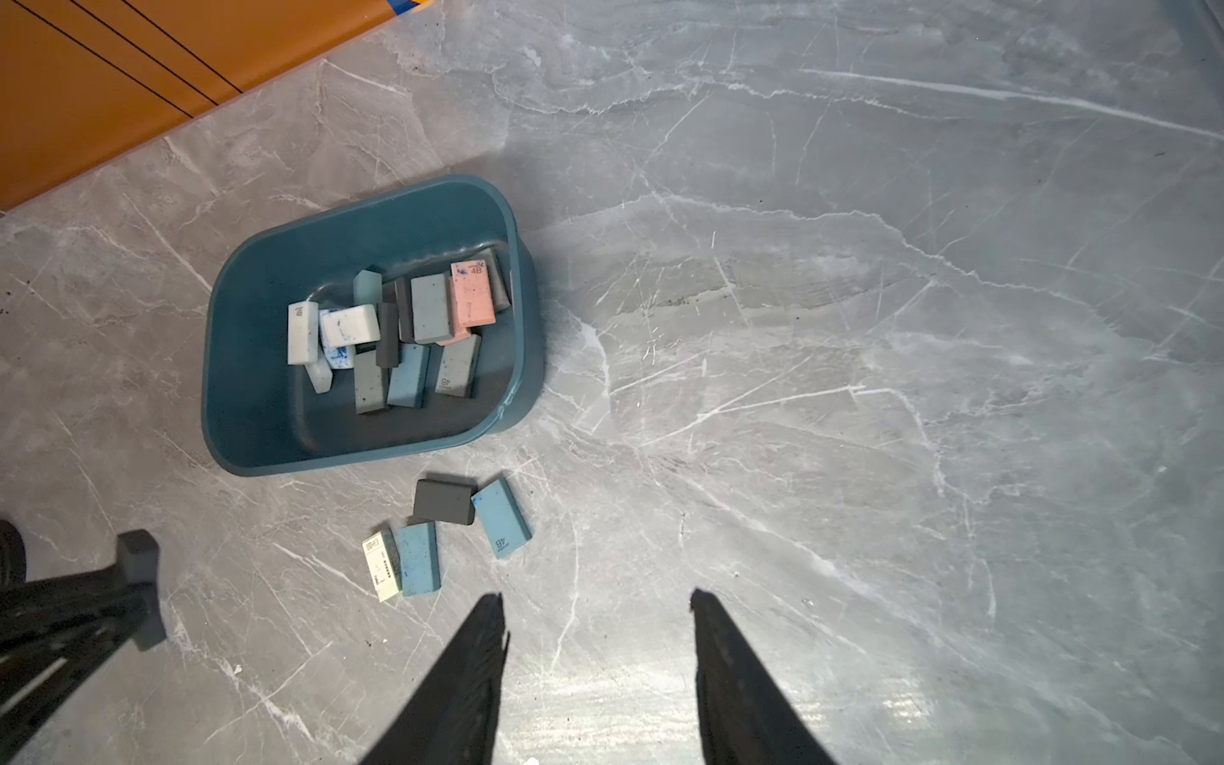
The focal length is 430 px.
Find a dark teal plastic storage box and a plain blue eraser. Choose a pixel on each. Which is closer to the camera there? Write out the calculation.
Dark teal plastic storage box: at (274, 428), depth: about 33.5 cm
Plain blue eraser: at (507, 532), depth: about 29.0 cm
Compare the depths: 29.0 < 33.5
Closer: plain blue eraser
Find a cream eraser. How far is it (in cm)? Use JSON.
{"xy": [346, 327], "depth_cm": 31.6}
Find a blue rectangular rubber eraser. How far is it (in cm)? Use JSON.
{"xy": [405, 391], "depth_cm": 32.3}
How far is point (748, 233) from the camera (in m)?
0.292
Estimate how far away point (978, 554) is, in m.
0.233
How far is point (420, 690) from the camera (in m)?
0.069
